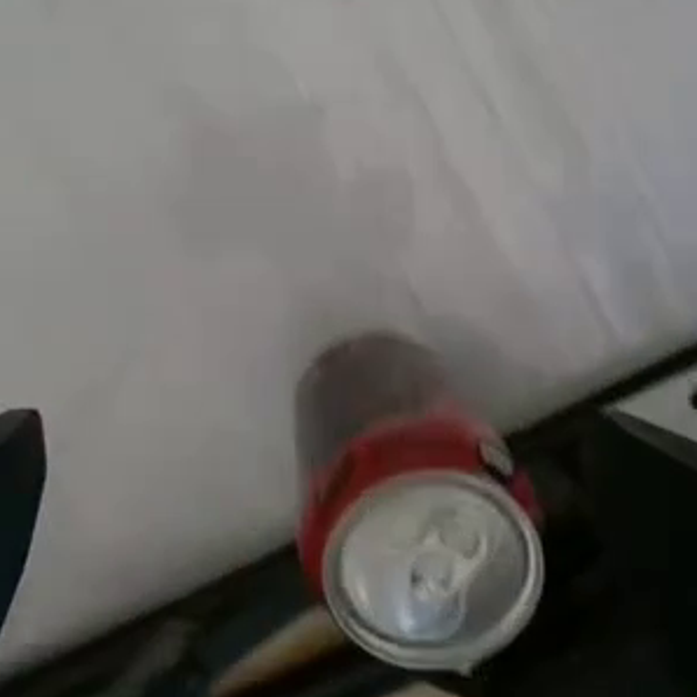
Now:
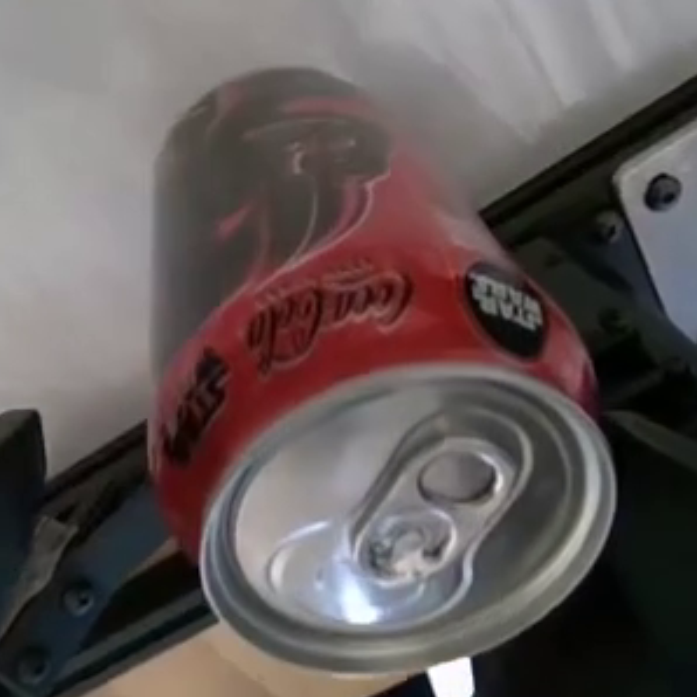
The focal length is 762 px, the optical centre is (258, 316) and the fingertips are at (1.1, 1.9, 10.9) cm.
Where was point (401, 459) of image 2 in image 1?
[430, 522]
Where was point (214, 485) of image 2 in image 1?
[333, 526]
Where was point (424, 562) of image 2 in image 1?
[442, 588]
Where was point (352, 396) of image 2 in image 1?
[408, 481]
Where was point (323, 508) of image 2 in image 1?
[390, 547]
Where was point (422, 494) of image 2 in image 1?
[441, 544]
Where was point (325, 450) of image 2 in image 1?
[392, 511]
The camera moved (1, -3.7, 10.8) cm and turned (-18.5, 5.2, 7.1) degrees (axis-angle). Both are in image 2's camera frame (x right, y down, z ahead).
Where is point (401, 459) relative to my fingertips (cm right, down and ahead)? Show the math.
Match in image 1: (430, 522)
Lens distortion: small
Without the rotation = (430, 522) rotated by (18.5, -5.2, -7.1) degrees = (362, 253)
Disparity in y = 253 − 459 = -206 px
Pixels from centre = 253 − 316 = -63 px
Depth = (focal length × move down − pixels from centre × move ahead) ÷ disparity = (762 × (-3.7) − (-63) × 10.8) ÷ (-206) = (-2819.4 − (-680.4)) ÷ (-206) = -2139 ÷ (-206) = 10.4 cm
Right of the camera = (x − centre x) × depth ÷ focal length = (401 − 258) × 10.4 ÷ 762 = 2.0 cm
Down from the camera = (y − centre y) × depth ÷ focal length = (459 − 316) × 10.4 ÷ 762 = 2.0 cm
Offset = (right, down, depth) − fingertips = (2.0, 2.0, 10.4) − (1.1, 1.9, 10.9) = (0.9, 0.1, -0.5) cm
If I closed now, would that point be between the fingertips? yes
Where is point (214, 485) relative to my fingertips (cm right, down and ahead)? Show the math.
Match in image 1: (333, 526)
Lens distortion: small
Without the rotation = (333, 526) rotated by (18.5, -5.2, -7.1) degrees = (271, 269)
Disparity in y = 269 − 485 = -216 px
Pixels from centre = 269 − 316 = -47 px
Depth = (focal length × move down − pixels from centre × move ahead) ÷ disparity = (762 × (-3.7) − (-47) × 10.8) ÷ (-216) = (-2819.4 − (-507.6)) ÷ (-216) = -2311.8 ÷ (-216) = 10.7 cm
Right of the camera = (x − centre x) × depth ÷ focal length = (214 − 258) × 10.7 ÷ 762 = -0.6 cm
Down from the camera = (y − centre y) × depth ÷ focal length = (485 − 316) × 10.7 ÷ 762 = 2.4 cm
Offset = (right, down, depth) − fingertips = (-0.6, 2.4, 10.7) − (1.1, 1.9, 10.9) = (-1.7, 0.5, -0.2) cm
If I closed now, would that point be between the fingertips? yes
